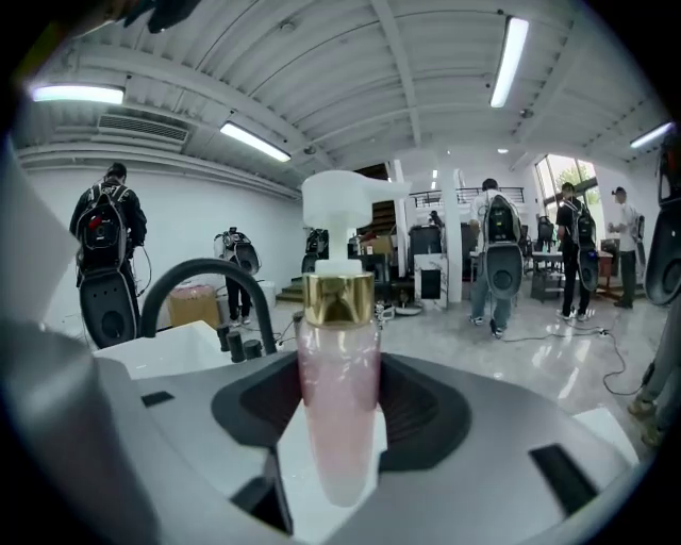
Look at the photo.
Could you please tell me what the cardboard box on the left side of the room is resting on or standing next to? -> The cardboard box is behind the white basin, next to a person wearing a backpack.
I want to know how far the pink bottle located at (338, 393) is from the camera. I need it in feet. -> 0.2
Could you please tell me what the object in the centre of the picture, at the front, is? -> A pink pump bottle
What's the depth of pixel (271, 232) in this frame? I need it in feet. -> 12.1
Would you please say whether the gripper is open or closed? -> The gripper is closed around the object it is holding.
